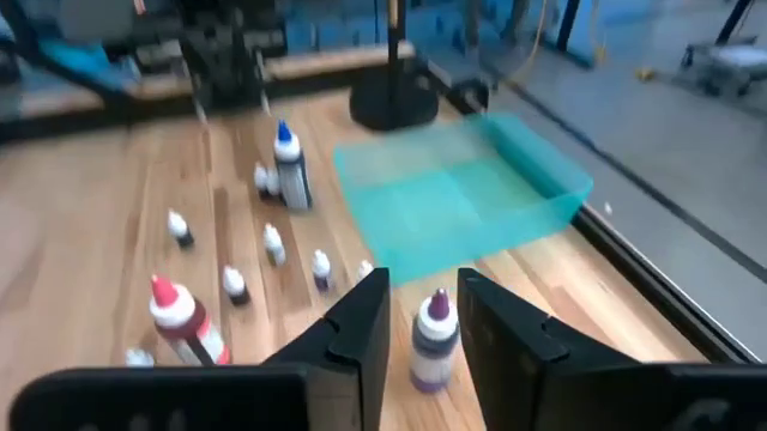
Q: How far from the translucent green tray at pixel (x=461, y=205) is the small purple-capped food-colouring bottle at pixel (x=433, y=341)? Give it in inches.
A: 10.1 in
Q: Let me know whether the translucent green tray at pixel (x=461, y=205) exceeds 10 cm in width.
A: yes
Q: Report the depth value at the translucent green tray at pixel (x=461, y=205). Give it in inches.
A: 19.7 in
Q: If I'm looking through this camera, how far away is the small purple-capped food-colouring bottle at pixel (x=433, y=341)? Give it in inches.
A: 10.7 in
